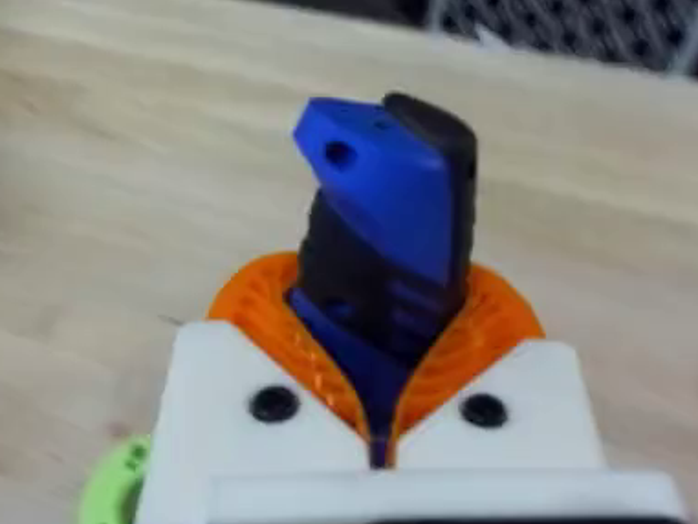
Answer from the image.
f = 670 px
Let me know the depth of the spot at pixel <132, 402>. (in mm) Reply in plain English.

The spot at pixel <132, 402> lies at roughly 494 mm from the camera.

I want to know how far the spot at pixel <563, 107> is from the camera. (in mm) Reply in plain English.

Measured from the camera, the spot at pixel <563, 107> is 561 mm away.

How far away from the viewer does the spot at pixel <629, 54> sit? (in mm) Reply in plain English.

Looking through the camera, the spot at pixel <629, 54> is about 1447 mm away.

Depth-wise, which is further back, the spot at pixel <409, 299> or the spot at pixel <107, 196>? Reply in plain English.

Between the spot at pixel <107, 196> and the spot at pixel <409, 299>, the one that lies farther from the camera is the spot at pixel <107, 196>.

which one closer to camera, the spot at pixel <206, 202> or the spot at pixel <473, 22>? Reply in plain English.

In this photo, of the spot at pixel <206, 202> and the spot at pixel <473, 22>, the one closer to the camera is the spot at pixel <206, 202>.

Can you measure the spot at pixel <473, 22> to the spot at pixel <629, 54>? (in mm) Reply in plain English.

distance from the spot at pixel <473, 22> to the spot at pixel <629, 54> is roughly 379 mm

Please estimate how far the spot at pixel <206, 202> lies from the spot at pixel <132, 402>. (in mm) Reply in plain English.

The spot at pixel <206, 202> and the spot at pixel <132, 402> sit about 168 mm from each other.

